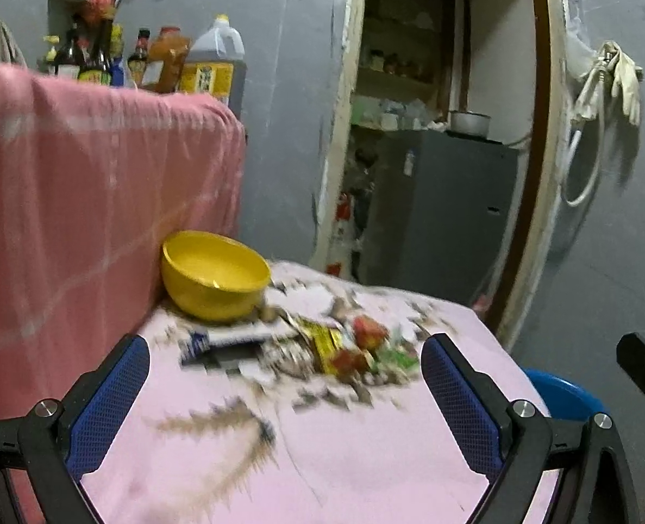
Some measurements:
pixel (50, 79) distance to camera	10.6 cm
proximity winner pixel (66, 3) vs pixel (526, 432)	pixel (526, 432)
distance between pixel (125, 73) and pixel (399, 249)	111.8 cm
